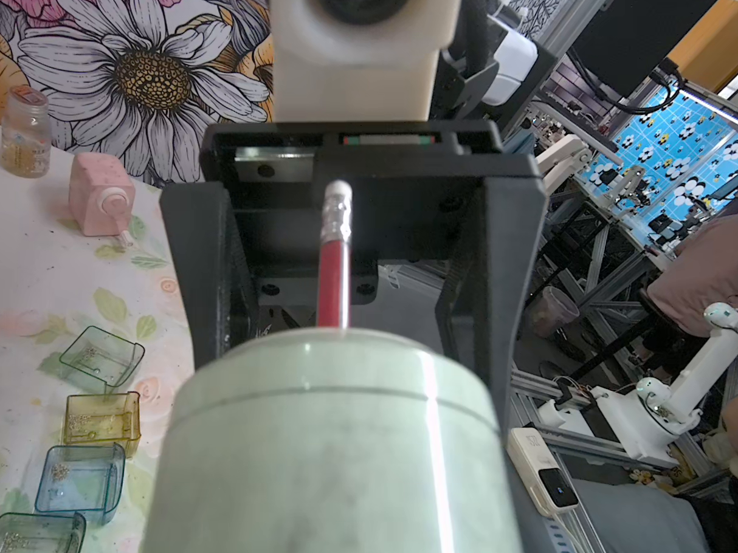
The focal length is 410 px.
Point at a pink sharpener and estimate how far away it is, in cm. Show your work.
Pixel: (100, 182)
Opposite edges: (68, 198), (133, 200)
Span in the image = √((133 - 68)² + (200 - 198)²) = 65 px
Actual span ≈ 8.3 cm
Distance = focal length · actual span / span in the image = 410 · 8.3 / 65 = 52.4 cm
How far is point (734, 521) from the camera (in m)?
0.753
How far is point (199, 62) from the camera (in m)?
0.604
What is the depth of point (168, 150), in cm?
68.4
